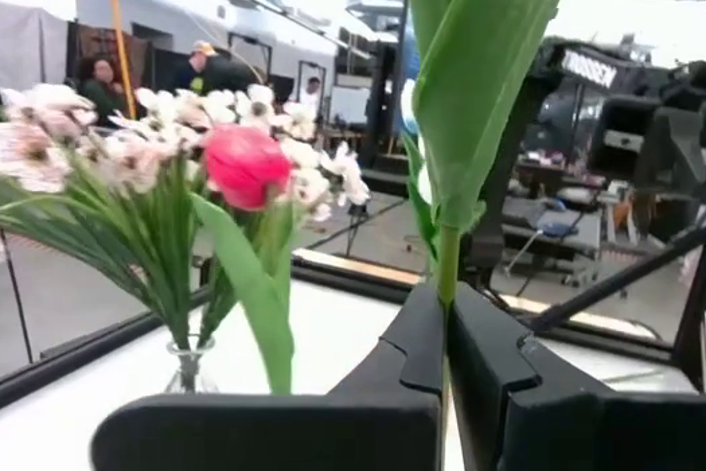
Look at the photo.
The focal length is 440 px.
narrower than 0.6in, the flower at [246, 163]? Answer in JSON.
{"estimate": false}
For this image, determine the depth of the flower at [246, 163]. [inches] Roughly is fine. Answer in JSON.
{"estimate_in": 8}
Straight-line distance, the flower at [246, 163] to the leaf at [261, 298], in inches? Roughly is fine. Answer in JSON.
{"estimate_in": 3}
